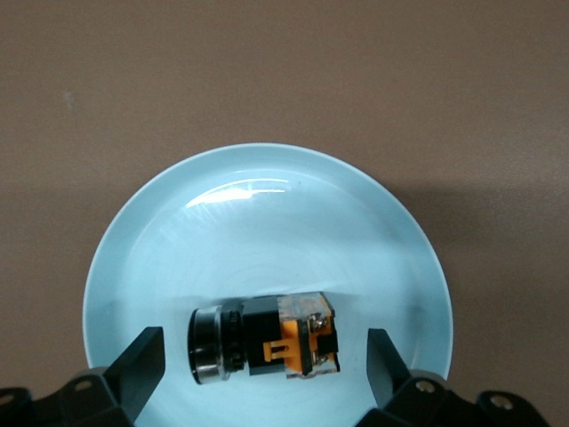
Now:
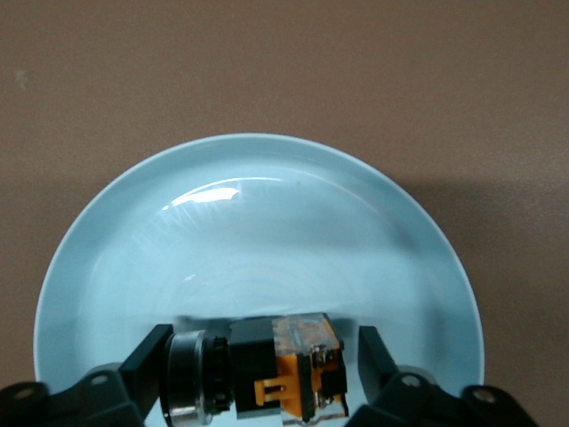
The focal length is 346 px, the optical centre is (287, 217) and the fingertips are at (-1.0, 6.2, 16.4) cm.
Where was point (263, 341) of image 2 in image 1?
[269, 312]
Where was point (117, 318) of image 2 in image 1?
[148, 298]
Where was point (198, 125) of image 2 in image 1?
[215, 136]
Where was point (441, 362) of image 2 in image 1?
[419, 332]
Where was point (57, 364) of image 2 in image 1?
[101, 336]
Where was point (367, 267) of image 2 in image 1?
[358, 254]
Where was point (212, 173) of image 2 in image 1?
[227, 175]
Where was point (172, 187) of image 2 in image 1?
[193, 188]
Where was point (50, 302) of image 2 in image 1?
[94, 287]
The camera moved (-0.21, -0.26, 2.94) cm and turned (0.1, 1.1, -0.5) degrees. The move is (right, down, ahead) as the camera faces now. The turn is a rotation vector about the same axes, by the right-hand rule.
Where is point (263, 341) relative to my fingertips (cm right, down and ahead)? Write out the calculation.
Same point in image 1: (269, 312)
Lens distortion: small
With the camera's turn undone = (269, 312) rotated by (-0.1, -1.1, 0.5) degrees = (261, 313)
Shift in y = 313 - 341 = -28 px
Pixels from centre = 313 - 217 = 96 px
Depth = (focal length × move down - pixels from centre × move ahead) / shift = (346 × (-0.26) - 96 × 2.94) / (-28) = (-89.96 - 282.24) / (-28) = -372.2 / (-28) = 13.3 cm
Right of the camera = (x - centre x) × depth / focal length = (263 - 287) × 13.3 / 346 = -0.9 cm
Down from the camera = (y - centre y) × depth / focal length = (341 - 217) × 13.3 / 346 = 4.8 cm
Offset = (right, down, depth) - fingertips = (-0.9, 4.8, 13.3) - (-1.0, 6.2, 16.4) = (0.1, -1.4, -3.1) cm
Between the fingers? maybe
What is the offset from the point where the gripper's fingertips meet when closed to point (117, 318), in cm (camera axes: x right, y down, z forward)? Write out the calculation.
Same point in image 1: (148, 298)
Lens distortion: small
With the camera's turn undone = (148, 298) rotated by (-0.1, -1.1, 0.5) degrees = (139, 298)
Shift in x = 139 - 117 = 22 px
Pixels from centre = 139 - 287 = -148 px
Depth = (focal length × move right - pixels from centre × move ahead) / shift = (346 × (-0.21) - (-148) × 2.94) / 22 = (-72.66 - (-435.12)) / 22 = 362.46 / 22 = 16.5 cm
Right of the camera = (x - centre x) × depth / focal length = (117 - 287) × 16.5 / 346 = -8.1 cm
Down from the camera = (y - centre y) × depth / focal length = (318 - 217) × 16.5 / 346 = 4.8 cm
Offset = (right, down, depth) - fingertips = (-8.1, 4.8, 16.5) - (-1.0, 6.2, 16.4) = (-7.1, -1.4, 0.1) cm
Between the fingers? no
